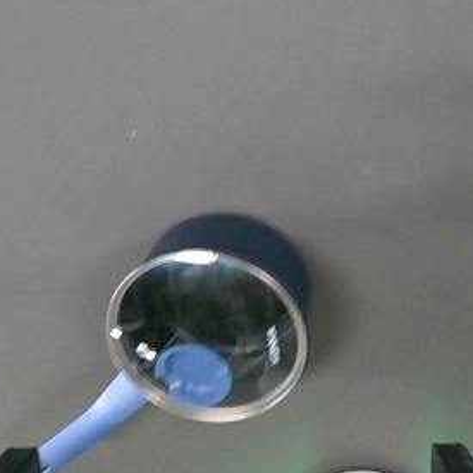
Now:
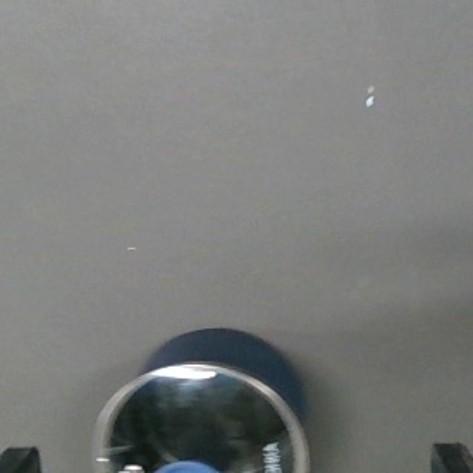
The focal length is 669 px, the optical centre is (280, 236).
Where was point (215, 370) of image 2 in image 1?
[217, 258]
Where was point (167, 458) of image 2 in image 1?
[177, 333]
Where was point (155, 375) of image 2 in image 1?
[160, 263]
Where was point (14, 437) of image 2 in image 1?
[35, 313]
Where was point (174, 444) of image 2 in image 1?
[182, 323]
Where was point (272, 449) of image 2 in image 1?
[273, 333]
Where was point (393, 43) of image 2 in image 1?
out of view
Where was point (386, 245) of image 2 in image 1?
[392, 129]
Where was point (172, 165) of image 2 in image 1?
[169, 47]
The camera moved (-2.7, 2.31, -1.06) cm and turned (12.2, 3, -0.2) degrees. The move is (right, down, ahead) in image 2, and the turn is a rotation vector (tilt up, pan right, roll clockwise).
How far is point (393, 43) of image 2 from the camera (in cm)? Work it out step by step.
In image 1: out of view, so can't triangulate
Depth ≈ 52.0 cm
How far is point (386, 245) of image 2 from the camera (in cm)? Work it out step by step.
In image 1: (392, 129)
Lens distortion: small
Without the rotation = (392, 129) rotated by (-12.2, -3, 0.2) degrees = (355, 273)
Shift in x = 355 − 386 = -31 px
Pixels from centre = 355 − 280 = 75 px
Depth = (focal length × move right − pixels from centre × move ahead) / shift = (669 × (-2.7) − 75 × (-1.06)) / (-31) = (-1806.3 − (-79.5)) / (-31) = -1726.8 / (-31) = 55.7 cm
